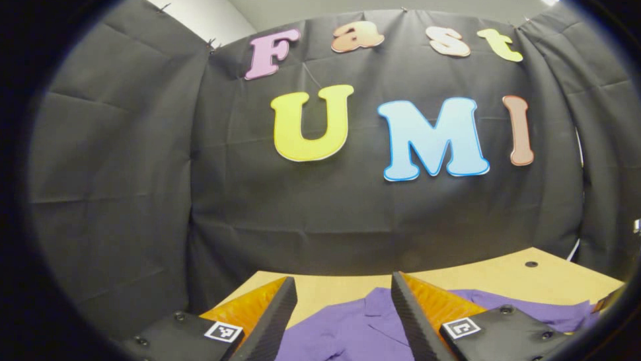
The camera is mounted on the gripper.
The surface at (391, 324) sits 0.383 m from the camera.
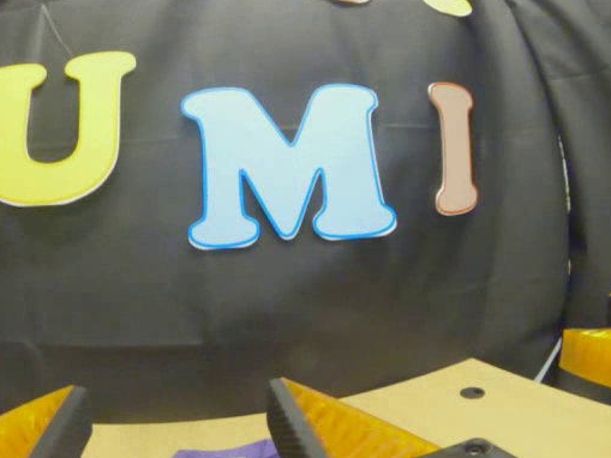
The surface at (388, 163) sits 0.779 m from the camera.
